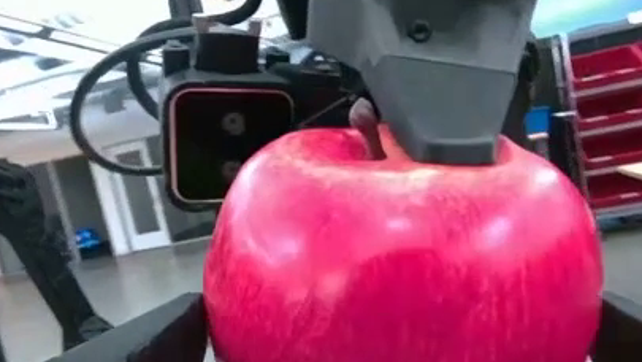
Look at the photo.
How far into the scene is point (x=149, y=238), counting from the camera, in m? 5.366 metres
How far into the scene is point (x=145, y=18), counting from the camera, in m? 4.585 metres
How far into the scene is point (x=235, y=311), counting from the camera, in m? 0.087 metres
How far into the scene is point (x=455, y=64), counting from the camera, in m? 0.115 metres
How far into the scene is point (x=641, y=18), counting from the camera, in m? 3.810 metres
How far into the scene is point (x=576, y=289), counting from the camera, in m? 0.080 metres
